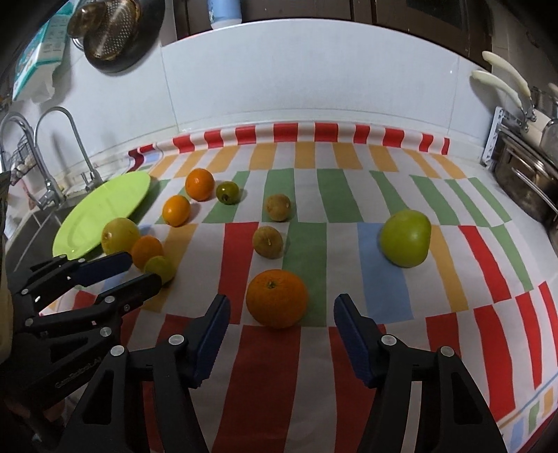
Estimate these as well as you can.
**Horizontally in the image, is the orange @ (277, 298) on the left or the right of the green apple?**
left

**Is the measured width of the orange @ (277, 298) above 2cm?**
yes

